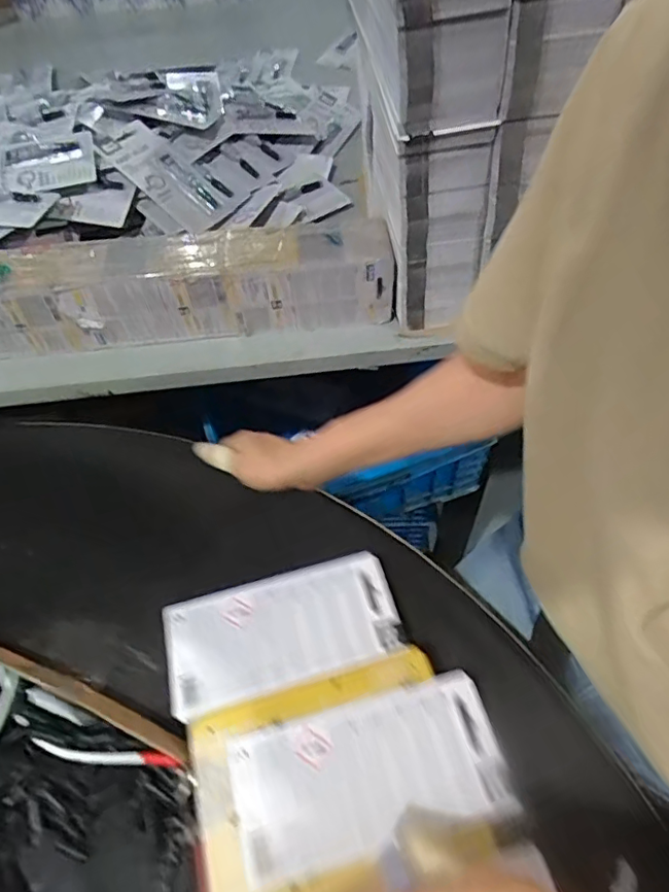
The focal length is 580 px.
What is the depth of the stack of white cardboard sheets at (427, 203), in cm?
59.5
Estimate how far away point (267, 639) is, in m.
0.417
